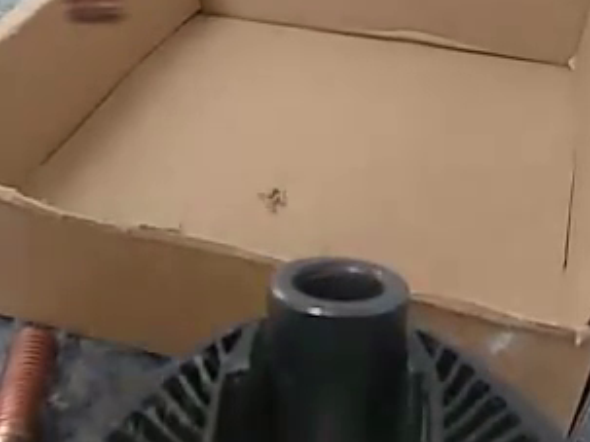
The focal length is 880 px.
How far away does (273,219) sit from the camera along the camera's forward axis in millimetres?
234

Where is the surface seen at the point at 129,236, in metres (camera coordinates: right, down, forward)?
(-0.032, 0.003, 0.176)

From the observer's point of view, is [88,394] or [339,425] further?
[88,394]

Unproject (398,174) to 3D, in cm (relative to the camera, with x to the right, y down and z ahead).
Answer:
(2.9, -1.3, 24.6)

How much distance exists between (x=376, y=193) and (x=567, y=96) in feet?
0.261

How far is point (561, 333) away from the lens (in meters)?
0.155

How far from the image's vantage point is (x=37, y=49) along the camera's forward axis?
241 mm

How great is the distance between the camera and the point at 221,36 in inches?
12.06

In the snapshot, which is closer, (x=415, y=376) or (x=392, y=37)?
(x=415, y=376)

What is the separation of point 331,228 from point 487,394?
4.95 inches

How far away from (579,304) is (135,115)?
0.499 feet

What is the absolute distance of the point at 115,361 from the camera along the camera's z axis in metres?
0.202

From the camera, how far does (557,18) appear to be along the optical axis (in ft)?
0.920

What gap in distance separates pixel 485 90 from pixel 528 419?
0.193m

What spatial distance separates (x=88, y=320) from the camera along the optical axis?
7.86 inches

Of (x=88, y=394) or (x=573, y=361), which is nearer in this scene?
(x=573, y=361)

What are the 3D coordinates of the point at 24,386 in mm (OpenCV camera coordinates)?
(-54, 33, 188)

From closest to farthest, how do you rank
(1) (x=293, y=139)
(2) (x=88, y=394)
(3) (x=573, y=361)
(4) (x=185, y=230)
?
(3) (x=573, y=361), (2) (x=88, y=394), (4) (x=185, y=230), (1) (x=293, y=139)

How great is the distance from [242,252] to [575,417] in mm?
73

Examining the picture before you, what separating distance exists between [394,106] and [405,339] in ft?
0.539

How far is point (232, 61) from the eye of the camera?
29.4 cm

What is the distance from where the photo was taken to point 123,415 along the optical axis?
4.04 inches

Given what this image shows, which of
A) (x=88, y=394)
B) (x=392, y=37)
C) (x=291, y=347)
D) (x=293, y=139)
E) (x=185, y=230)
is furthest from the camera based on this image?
(x=392, y=37)
